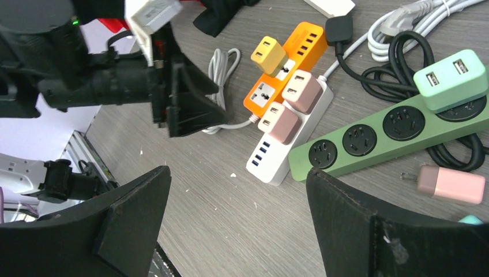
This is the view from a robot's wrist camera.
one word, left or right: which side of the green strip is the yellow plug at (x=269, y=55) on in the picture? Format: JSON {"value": "left"}
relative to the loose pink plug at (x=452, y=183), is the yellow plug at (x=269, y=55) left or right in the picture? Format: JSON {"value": "left"}
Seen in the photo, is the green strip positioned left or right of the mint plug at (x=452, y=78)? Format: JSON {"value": "left"}
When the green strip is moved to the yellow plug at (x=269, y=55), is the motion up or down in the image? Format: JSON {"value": "up"}
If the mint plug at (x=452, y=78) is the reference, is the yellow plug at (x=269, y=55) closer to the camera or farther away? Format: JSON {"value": "farther"}
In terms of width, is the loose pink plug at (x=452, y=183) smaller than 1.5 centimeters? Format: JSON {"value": false}
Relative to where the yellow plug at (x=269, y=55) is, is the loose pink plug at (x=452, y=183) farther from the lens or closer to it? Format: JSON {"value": "closer"}
